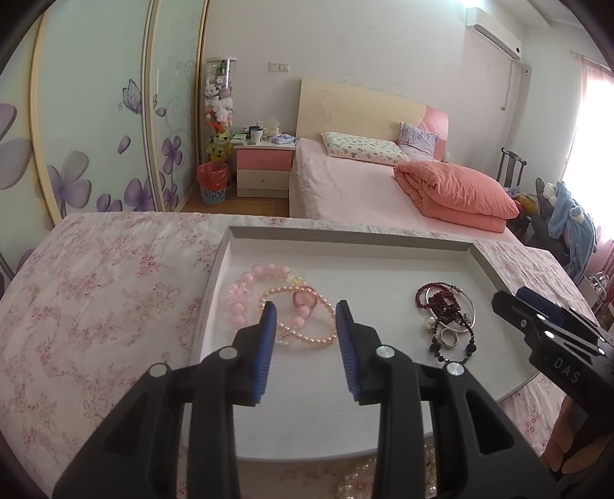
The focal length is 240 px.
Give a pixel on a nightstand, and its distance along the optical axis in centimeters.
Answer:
(263, 168), 175.5 centimeters

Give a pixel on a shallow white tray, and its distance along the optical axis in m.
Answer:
(346, 240), 0.260 m

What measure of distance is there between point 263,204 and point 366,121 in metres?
1.166

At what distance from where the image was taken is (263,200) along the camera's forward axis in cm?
189.8

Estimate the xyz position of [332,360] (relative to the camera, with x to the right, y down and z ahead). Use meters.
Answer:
(0.020, 0.086, 0.170)

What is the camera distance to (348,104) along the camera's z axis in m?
1.740

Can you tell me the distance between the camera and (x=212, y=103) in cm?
150.0

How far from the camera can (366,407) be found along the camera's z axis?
140mm

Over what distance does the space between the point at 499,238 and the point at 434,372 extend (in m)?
1.461

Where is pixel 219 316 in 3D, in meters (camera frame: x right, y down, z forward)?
(-0.073, 0.056, 0.184)

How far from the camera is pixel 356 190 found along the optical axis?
1203 mm

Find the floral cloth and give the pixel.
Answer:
(96,307)

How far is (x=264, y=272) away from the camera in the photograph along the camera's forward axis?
223mm

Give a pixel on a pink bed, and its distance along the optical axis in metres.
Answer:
[365, 185], 1.276 metres

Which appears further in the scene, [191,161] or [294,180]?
[191,161]

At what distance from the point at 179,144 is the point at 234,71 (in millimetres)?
763

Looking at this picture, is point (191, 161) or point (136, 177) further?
point (191, 161)

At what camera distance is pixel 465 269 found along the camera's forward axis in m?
0.278

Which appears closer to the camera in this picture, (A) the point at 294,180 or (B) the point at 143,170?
(B) the point at 143,170

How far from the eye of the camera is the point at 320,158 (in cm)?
153.4

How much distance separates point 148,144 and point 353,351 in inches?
58.59
